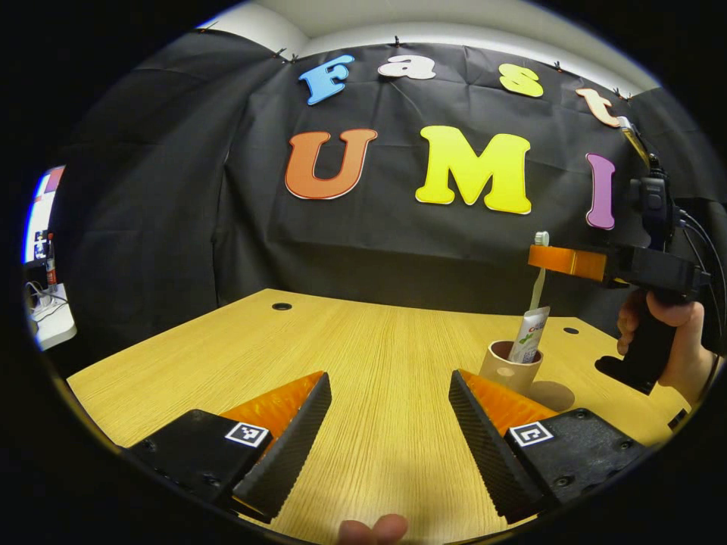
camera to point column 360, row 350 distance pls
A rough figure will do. 0.39 metres
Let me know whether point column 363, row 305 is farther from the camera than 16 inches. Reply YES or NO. YES
